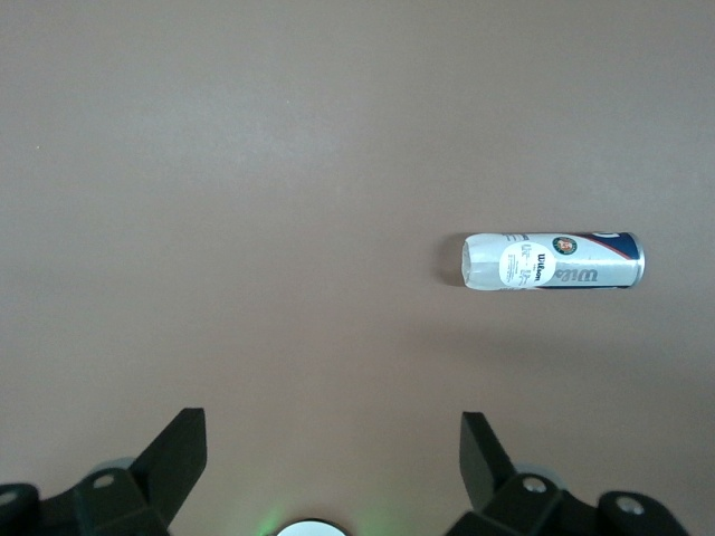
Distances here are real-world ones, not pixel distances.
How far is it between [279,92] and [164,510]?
0.561 m

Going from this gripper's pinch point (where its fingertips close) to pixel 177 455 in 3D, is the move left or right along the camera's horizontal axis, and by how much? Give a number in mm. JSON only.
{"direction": "left", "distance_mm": 44}

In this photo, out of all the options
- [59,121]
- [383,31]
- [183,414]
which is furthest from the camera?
[59,121]

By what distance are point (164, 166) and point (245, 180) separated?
4.64 inches

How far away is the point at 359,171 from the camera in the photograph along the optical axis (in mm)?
603

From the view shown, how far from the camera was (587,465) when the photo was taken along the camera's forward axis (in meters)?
0.661

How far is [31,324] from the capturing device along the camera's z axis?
67.0 centimetres

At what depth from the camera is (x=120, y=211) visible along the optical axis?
2.069 ft

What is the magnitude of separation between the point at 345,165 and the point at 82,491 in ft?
1.780

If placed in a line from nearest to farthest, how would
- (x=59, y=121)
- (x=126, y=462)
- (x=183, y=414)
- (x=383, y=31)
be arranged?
(x=183, y=414), (x=383, y=31), (x=59, y=121), (x=126, y=462)

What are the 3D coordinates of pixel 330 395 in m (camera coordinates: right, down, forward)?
(-0.048, 0.189, 0.665)

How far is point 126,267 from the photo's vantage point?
25.43 inches

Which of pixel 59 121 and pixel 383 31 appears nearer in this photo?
pixel 383 31

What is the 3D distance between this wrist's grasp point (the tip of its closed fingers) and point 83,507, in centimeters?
8.7

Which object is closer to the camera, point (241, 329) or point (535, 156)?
point (535, 156)

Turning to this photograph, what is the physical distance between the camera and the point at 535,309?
62.4 centimetres

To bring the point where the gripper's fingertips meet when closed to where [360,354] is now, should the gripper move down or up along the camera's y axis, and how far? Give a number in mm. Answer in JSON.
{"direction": "down", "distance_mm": 60}

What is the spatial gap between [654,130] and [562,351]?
0.326 m

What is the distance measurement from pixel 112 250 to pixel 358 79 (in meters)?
0.436

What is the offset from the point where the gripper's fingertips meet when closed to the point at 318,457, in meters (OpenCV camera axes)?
(-0.056, 0.230, 0.520)

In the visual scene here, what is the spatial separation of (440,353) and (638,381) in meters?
0.295

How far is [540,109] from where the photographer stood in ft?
1.889

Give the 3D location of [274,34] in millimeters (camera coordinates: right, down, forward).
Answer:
(-116, -320, 576)

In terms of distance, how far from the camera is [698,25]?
0.547m

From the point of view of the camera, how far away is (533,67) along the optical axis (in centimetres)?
56.7

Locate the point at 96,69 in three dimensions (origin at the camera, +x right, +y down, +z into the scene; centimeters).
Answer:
(-36.7, -28.2, 59.6)
